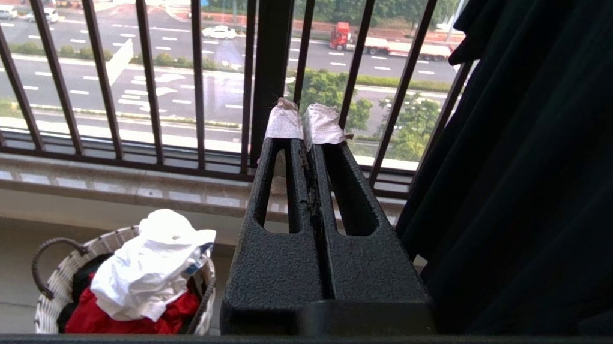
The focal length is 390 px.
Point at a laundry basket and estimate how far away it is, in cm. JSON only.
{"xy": [54, 298], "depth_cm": 88.9}
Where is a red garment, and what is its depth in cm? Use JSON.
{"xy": [89, 320], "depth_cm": 82.9}
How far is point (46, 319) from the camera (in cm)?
85.1
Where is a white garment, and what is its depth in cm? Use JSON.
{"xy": [143, 275], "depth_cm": 78.8}
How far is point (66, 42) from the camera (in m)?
1.019
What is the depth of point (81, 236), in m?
1.381
